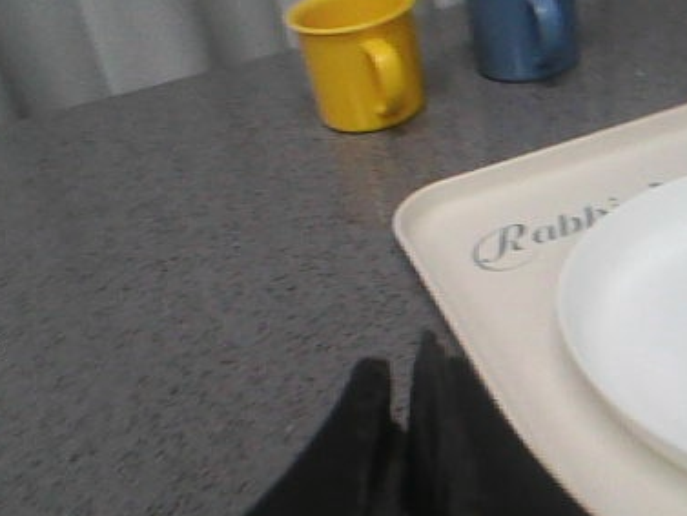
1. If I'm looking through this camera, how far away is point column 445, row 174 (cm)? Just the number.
47.0
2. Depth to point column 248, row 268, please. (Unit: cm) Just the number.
43.2
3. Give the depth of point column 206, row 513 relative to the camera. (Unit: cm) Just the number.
31.0
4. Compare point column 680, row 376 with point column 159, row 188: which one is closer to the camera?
point column 680, row 376
